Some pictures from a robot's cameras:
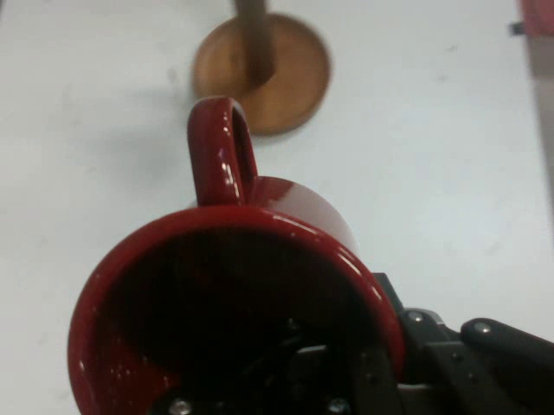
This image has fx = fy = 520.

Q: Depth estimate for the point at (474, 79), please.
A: 55.3 centimetres
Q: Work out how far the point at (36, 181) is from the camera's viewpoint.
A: 53.8 centimetres
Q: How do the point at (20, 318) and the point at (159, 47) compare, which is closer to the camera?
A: The point at (20, 318)
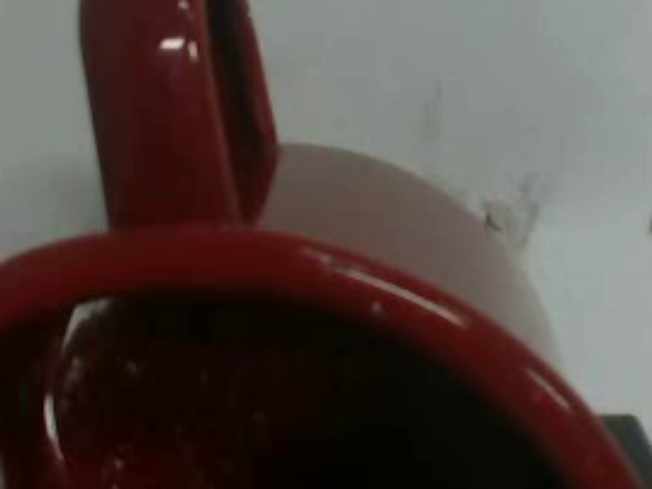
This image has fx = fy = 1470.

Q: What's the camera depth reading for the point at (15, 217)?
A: 28.6 centimetres
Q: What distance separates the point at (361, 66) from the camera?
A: 27.2 centimetres
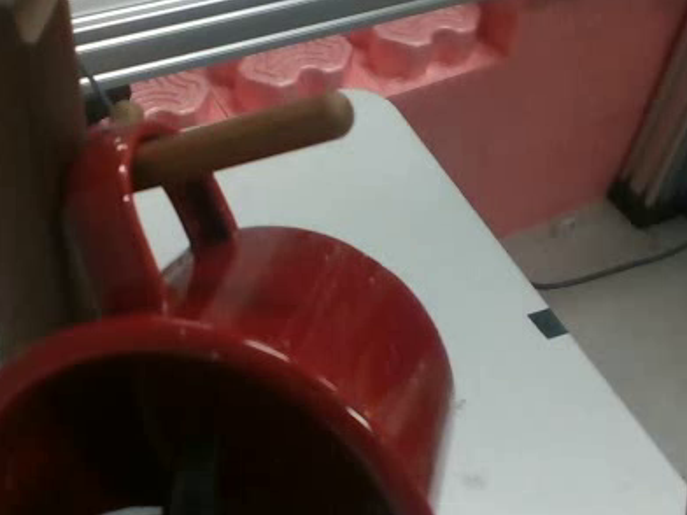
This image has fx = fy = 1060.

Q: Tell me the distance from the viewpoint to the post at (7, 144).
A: 19.1 centimetres
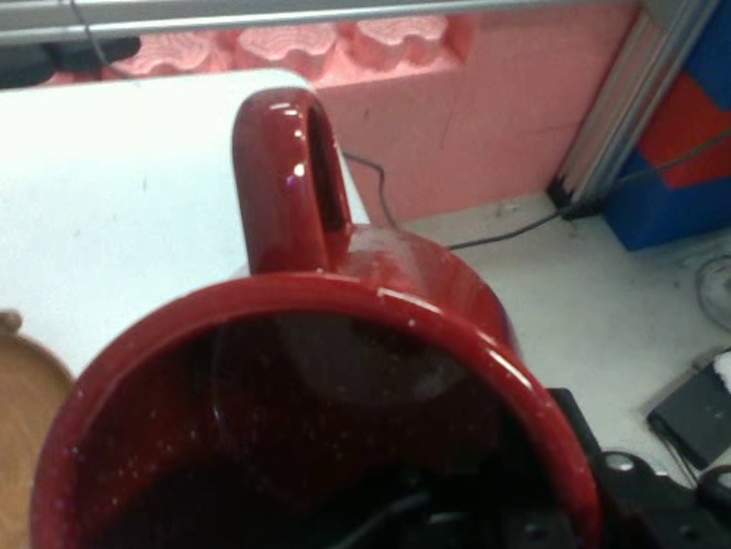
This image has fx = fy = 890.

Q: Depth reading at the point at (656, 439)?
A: 123.6 centimetres
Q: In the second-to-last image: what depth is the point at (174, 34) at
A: 81.5 centimetres
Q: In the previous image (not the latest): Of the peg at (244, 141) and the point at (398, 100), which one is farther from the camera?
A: The point at (398, 100)
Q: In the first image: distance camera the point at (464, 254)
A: 48.2 centimetres
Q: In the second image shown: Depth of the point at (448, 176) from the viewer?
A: 27.0 centimetres
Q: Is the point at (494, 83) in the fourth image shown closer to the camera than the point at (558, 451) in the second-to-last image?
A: No
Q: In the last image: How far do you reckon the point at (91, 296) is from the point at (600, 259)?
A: 103.2 centimetres
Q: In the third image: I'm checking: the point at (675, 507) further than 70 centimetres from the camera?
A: No
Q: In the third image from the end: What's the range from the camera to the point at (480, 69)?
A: 26.8 centimetres
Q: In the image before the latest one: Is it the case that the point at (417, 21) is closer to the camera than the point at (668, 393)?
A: Yes
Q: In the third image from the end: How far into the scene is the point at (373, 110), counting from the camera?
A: 27.2 centimetres
